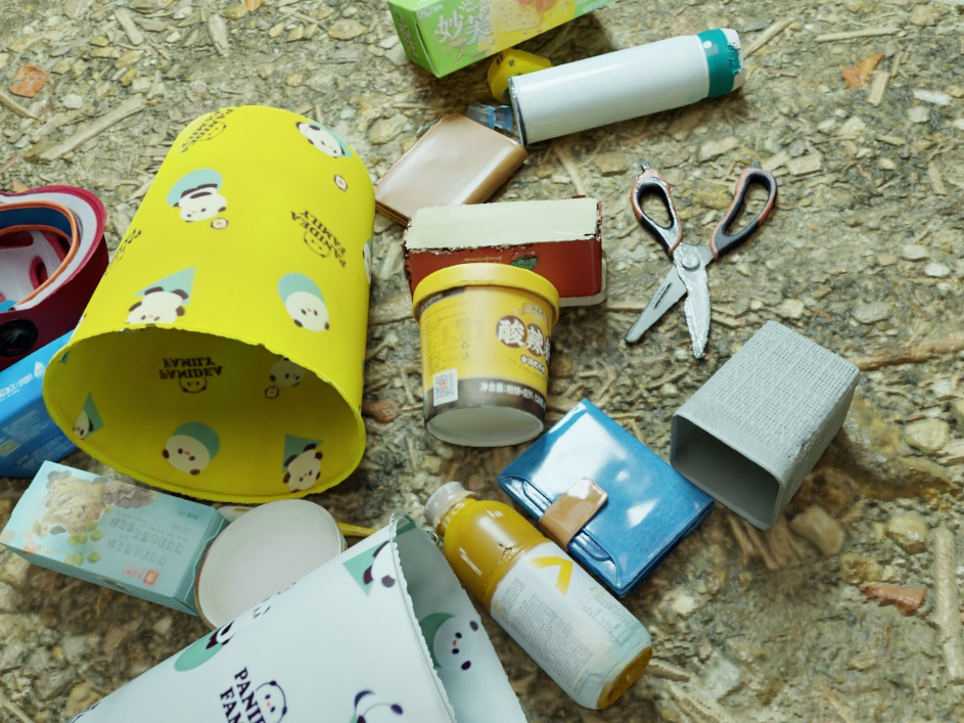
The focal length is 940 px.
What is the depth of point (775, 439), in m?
0.640
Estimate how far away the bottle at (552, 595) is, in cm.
66.0
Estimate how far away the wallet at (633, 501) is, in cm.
70.5
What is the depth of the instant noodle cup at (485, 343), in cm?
74.1
